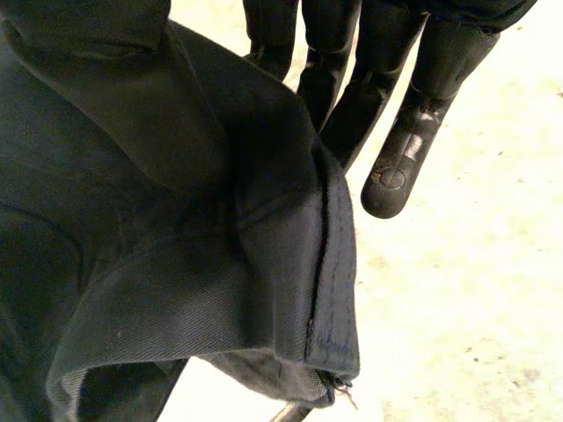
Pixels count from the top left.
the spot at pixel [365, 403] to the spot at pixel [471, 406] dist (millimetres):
206
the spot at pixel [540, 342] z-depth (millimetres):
606
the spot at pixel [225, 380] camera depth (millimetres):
408
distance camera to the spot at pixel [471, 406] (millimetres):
660
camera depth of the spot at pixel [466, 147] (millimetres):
608
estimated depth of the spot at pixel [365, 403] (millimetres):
659
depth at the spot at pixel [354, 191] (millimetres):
682
